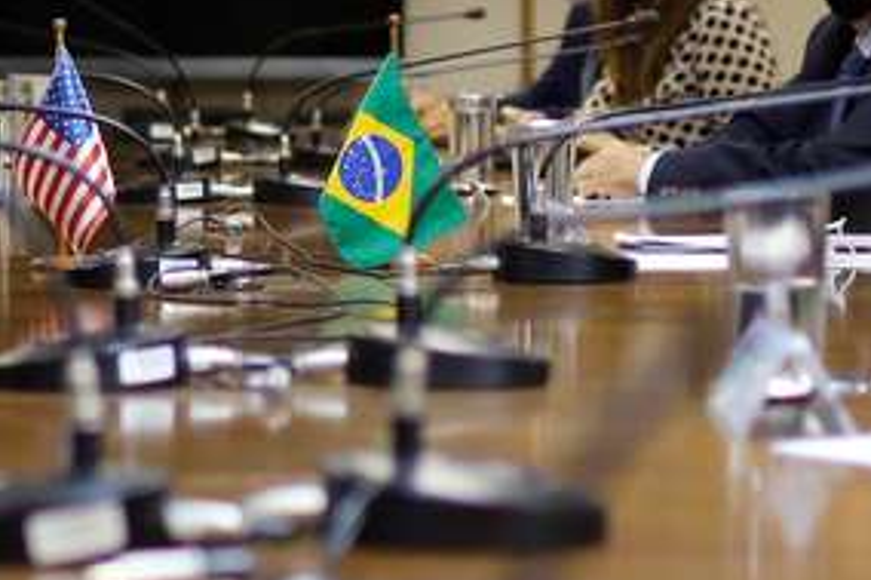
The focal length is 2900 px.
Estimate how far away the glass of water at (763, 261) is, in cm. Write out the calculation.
Endpoints: (812, 198), (812, 338)
Actual size ≈ 10.2 cm
Size in the image = 338 - 198 = 140 px
Depth = focal length * actual size / size in the image = 2900 * 10.2 / 140 = 211.3 cm
